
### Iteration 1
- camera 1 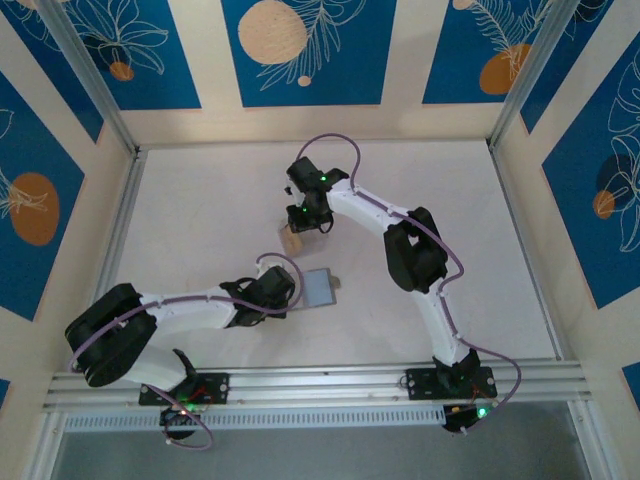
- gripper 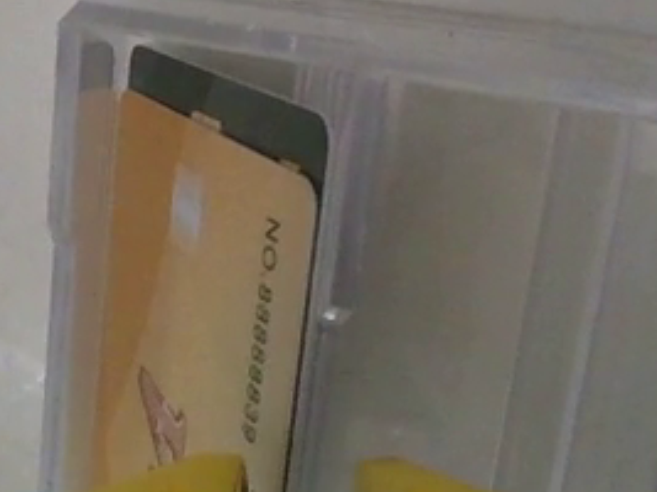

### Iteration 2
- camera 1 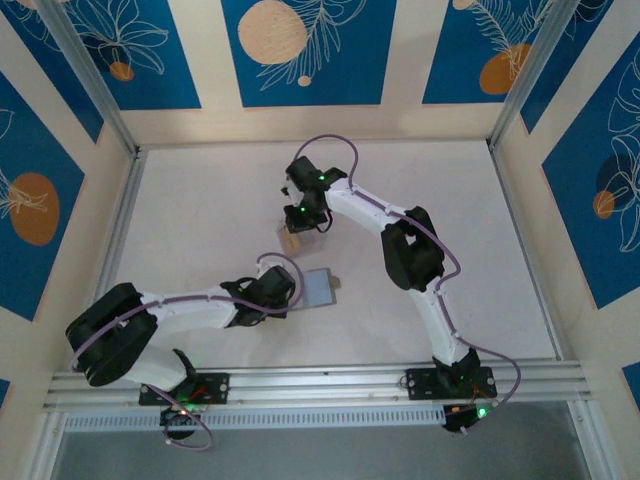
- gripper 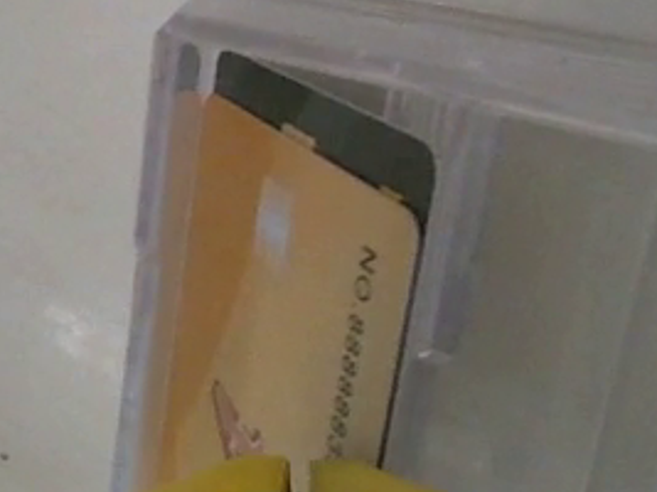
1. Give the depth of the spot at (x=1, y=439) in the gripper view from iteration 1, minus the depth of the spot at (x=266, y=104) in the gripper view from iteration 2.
3.4 cm
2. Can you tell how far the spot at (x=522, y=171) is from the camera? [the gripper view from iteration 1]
13.2 cm
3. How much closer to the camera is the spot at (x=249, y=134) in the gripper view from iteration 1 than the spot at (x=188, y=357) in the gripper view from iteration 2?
3.5 cm
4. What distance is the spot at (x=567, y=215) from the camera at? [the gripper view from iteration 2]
12.9 cm
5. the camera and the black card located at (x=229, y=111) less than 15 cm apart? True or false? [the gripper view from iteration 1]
true
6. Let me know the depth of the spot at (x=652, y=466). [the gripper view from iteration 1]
13.8 cm
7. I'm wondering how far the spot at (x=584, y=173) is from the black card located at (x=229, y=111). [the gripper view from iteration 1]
4.9 cm
